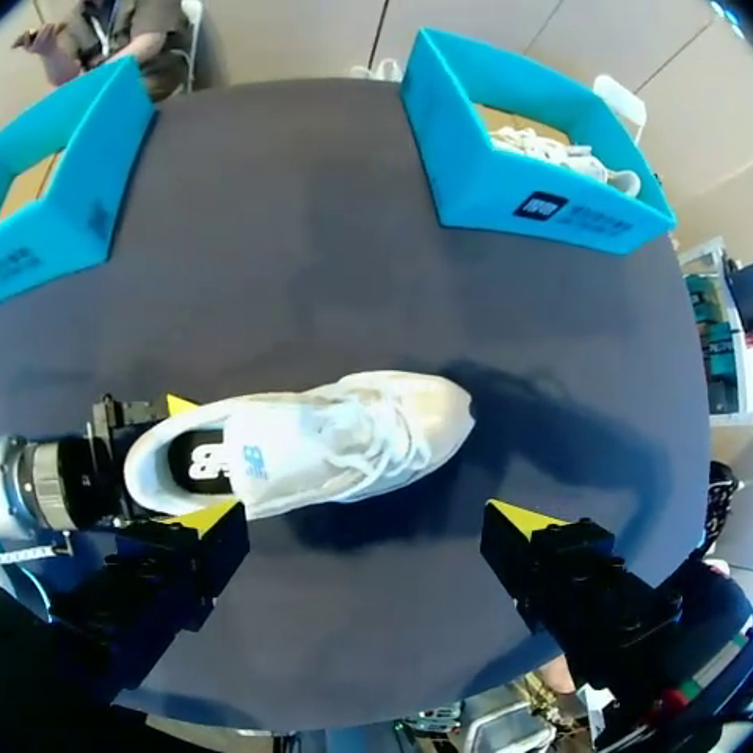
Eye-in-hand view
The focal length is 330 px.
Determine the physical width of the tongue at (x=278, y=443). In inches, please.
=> 3.7
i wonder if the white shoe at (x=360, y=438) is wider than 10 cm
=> No.
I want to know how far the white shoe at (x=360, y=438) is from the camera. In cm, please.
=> 22.2
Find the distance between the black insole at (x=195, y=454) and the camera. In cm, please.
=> 24.9
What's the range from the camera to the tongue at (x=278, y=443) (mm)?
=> 205
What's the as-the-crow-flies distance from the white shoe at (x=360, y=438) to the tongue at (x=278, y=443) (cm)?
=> 5.5
